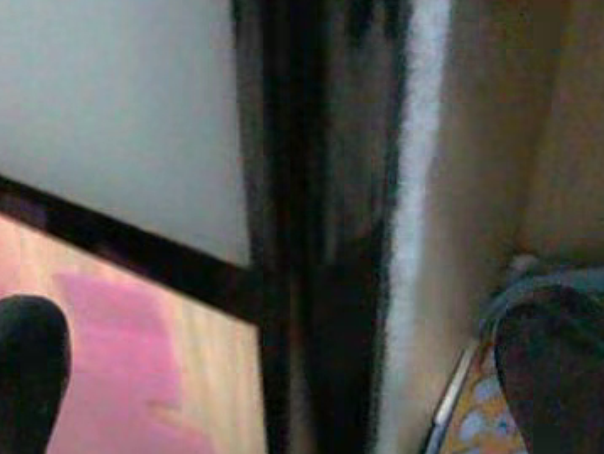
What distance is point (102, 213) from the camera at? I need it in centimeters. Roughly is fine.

21 centimeters.

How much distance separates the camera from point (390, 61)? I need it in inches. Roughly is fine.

5 inches.

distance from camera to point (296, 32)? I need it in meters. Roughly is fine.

0.13 meters.

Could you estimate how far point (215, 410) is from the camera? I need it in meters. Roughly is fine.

0.23 meters.

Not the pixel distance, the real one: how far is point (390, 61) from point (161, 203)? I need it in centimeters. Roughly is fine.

8 centimeters.

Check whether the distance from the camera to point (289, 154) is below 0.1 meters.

No.

